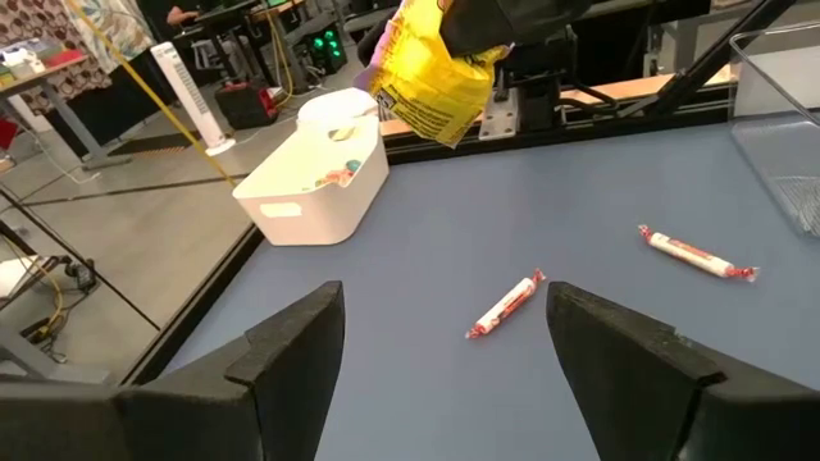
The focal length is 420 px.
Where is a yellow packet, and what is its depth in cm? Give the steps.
Pixel: (431, 87)
Edges: (382, 37), (483, 105)
Span in the image = √((483 - 382)² + (105 - 37)²) = 122 px
Real span ≈ 4.9 cm
Distance = focal length · real span / span in the image = 420 · 4.9 / 122 = 16.9 cm
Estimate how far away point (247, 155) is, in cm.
340.3
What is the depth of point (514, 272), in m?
0.384
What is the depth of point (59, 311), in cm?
222.2
